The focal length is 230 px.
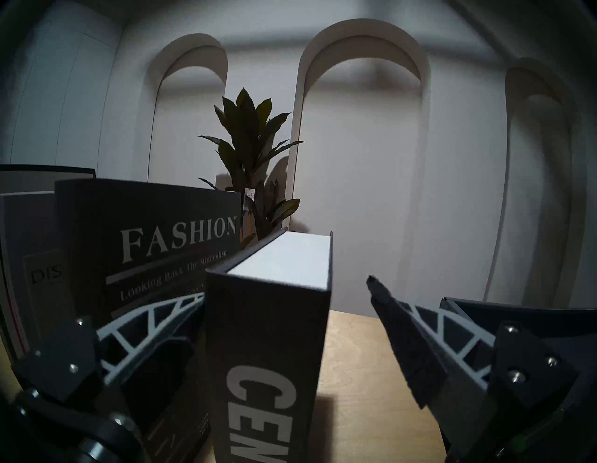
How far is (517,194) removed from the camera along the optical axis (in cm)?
126.5

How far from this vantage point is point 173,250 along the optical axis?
0.156 m

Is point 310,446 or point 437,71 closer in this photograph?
point 310,446

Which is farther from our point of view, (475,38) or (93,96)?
(93,96)

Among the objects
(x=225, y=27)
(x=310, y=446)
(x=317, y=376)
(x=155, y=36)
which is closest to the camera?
(x=317, y=376)

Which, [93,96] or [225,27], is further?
[93,96]

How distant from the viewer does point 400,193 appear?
4.698 ft

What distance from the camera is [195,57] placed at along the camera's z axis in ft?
5.341

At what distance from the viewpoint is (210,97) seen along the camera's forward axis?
163.6 centimetres

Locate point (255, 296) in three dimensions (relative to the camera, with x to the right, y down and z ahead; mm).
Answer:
(-14, 23, 80)

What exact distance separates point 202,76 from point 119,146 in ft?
2.892

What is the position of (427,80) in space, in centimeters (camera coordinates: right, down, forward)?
(79.7, -91.9, 120.5)

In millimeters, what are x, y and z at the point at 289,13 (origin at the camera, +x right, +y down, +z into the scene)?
(-41, -1450, 1269)

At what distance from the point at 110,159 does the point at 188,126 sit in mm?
728

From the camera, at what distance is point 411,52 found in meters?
1.258

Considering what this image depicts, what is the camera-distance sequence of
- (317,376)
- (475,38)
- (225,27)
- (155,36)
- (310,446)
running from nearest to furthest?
(317,376) < (310,446) < (475,38) < (225,27) < (155,36)

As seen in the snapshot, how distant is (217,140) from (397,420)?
1399 mm

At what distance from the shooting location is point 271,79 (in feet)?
4.410

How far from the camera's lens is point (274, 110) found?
1.361 m

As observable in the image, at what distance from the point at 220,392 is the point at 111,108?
2.432m

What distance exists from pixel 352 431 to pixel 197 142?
6.299 ft

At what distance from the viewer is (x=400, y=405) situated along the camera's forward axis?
26.5 centimetres

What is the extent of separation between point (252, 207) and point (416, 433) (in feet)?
3.976
